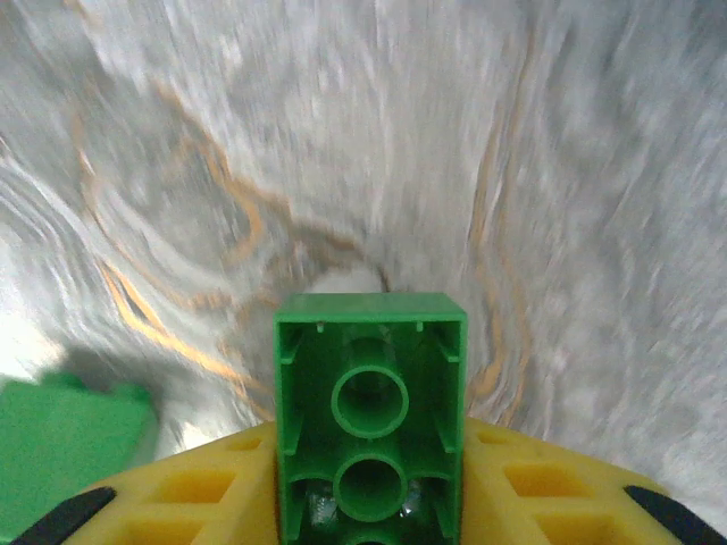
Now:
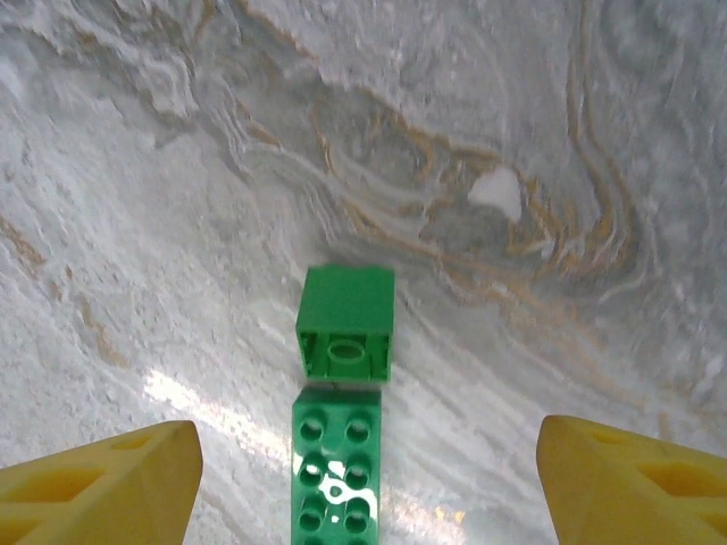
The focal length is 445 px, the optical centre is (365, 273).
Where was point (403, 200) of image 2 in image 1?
[202, 286]
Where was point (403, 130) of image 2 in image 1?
[221, 175]
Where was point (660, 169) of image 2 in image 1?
[580, 313]
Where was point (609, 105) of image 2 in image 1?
[534, 207]
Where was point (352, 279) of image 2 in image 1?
[69, 418]
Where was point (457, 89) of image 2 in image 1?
[317, 130]
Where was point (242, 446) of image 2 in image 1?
out of view
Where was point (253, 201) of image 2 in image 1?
out of view
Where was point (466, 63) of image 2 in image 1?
[339, 92]
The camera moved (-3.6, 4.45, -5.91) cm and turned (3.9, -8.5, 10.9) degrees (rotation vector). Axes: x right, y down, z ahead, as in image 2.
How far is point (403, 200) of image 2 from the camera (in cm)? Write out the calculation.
Same point in image 1: (202, 286)
Lens distortion: small
With the camera's turn undone = (202, 286) rotated by (-3.9, 8.5, -10.9) degrees = (280, 339)
Shift in y = 339 - 200 = 139 px
Pixels from centre = 339 - 273 = 66 px
Depth = (focal length * move down - pixels from centre * move ahead) / shift = (445 * 4.45 - 66 * (-5.91)) / 139 = (1980.25 - (-390.06)) / 139 = 2370.31 / 139 = 17.1 cm
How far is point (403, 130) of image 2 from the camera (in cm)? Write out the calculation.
Same point in image 1: (221, 175)
Lens distortion: small
With the camera's turn undone = (221, 175) rotated by (-3.9, 8.5, -10.9) degrees = (280, 231)
Shift in x = 280 - 403 = -123 px
Pixels from centre = 280 - 365 = -85 px
Depth = (focal length * move right - pixels from centre * move ahead) / shift = (445 * (-3.6) - (-85) * (-5.91)) / (-123) = (-1602 - 502.35) / (-123) = -2104.35 / (-123) = 17.1 cm
